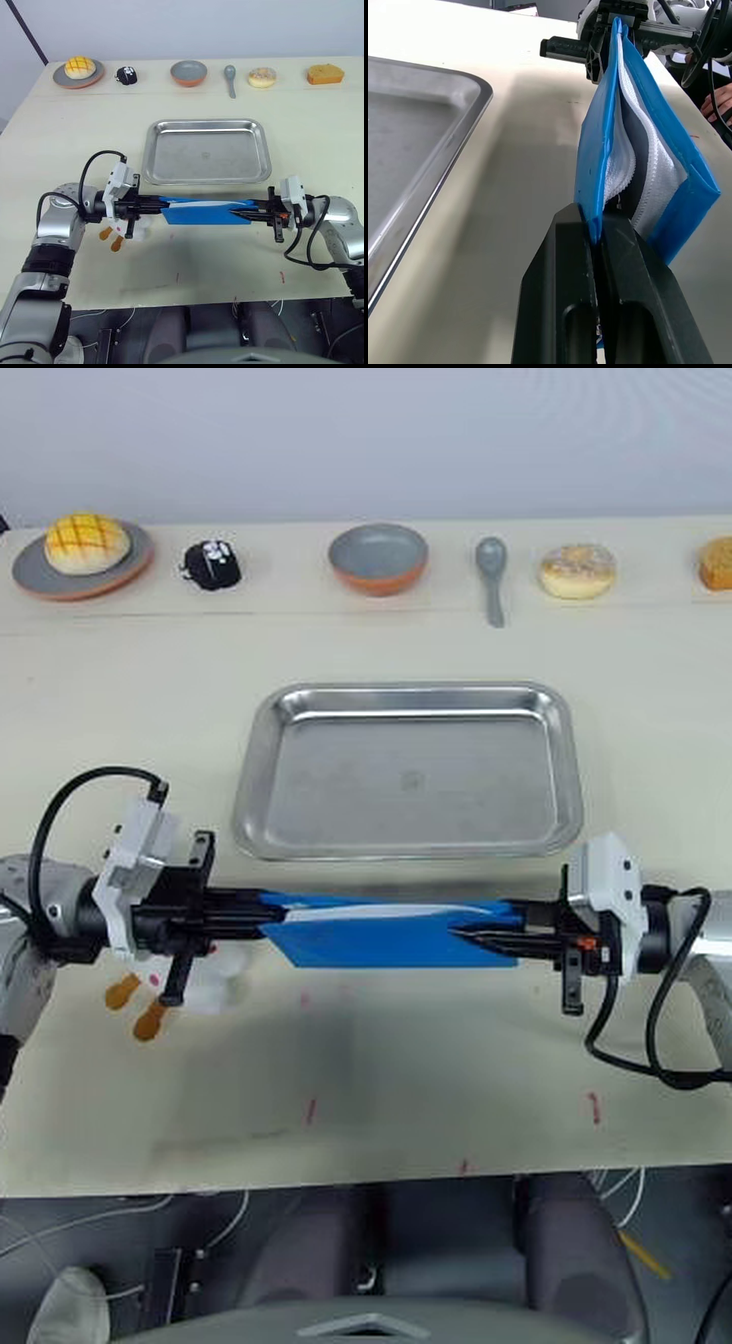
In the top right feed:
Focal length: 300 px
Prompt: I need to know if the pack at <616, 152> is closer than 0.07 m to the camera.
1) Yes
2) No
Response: 2

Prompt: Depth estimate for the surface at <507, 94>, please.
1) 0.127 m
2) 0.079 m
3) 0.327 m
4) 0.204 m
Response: 3

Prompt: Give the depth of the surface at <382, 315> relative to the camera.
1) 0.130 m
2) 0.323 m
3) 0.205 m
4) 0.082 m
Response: 1

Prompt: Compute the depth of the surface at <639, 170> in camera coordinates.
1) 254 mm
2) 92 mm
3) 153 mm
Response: 2

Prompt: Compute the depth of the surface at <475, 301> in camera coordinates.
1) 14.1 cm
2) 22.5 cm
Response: 1

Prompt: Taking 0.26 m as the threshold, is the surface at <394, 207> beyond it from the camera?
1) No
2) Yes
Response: 1

